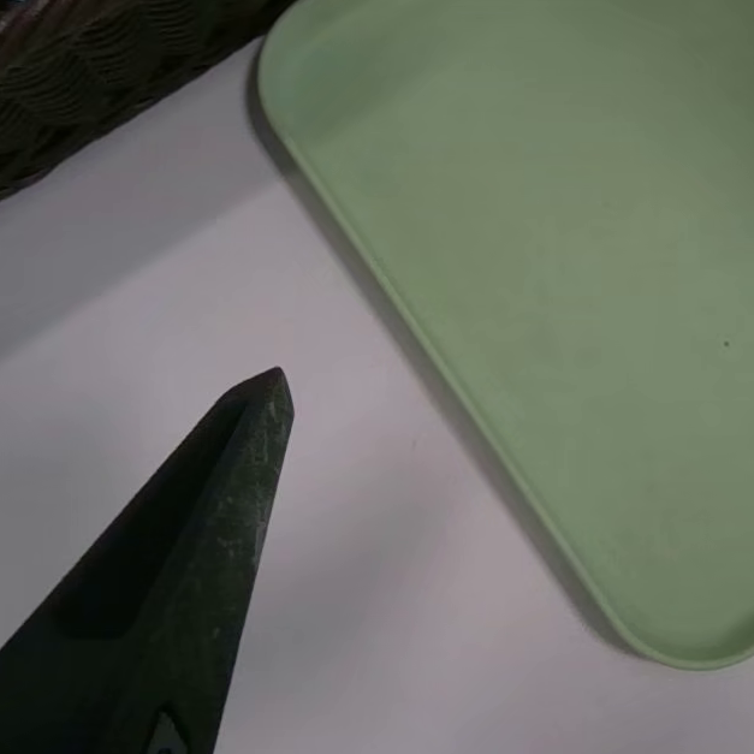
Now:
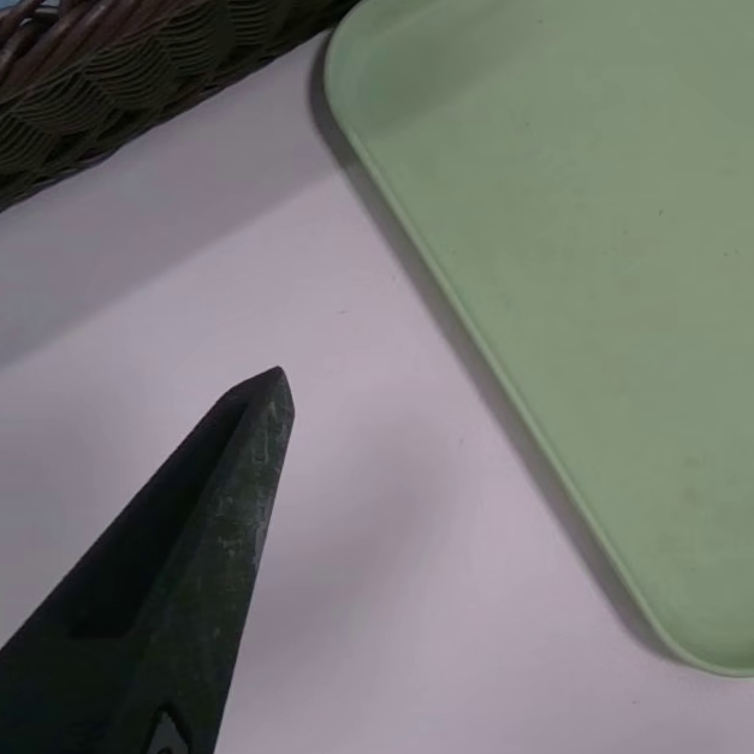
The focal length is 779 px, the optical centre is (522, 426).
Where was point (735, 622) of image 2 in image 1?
[696, 615]
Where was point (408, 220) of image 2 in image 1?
[350, 225]
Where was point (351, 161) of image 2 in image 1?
[291, 170]
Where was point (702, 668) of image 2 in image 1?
[664, 663]
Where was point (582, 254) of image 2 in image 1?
[528, 251]
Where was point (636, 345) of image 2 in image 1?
[586, 341]
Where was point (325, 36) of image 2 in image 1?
[258, 42]
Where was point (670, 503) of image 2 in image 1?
[626, 498]
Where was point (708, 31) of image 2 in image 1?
[648, 20]
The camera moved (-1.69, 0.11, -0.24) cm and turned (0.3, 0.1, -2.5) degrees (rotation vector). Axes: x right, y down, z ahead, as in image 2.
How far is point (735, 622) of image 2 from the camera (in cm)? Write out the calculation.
Match in image 1: (696, 615)
Lens distortion: small
With the camera's turn undone = (696, 615) rotated by (-0.3, -0.1, 2.5) degrees = (686, 627)
Disparity in x = 686 - 735 = -49 px
Pixels from centre = 686 - 522 = 164 px
Depth = (focal length · move right - pixels from centre · move ahead) / disparity = (779 · (-1.69) - 164 · (-0.24)) / (-49) = (-1316.51 - (-39.36)) / (-49) = -1277.15 / (-49) = 26.1 cm
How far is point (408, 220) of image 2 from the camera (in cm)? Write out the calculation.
Match in image 1: (350, 225)
Lens distortion: small
With the camera's turn undone = (350, 225) rotated by (-0.3, -0.1, 2.5) degrees = (358, 222)
Disparity in x = 358 - 408 = -50 px
Pixels from centre = 358 - 522 = -164 px
Depth = (focal length · move right - pixels from centre · move ahead) / disparity = (779 · (-1.69) - (-164) · (-0.24)) / (-50) = (-1316.51 - 39.36) / (-50) = -1355.87 / (-50) = 27.1 cm
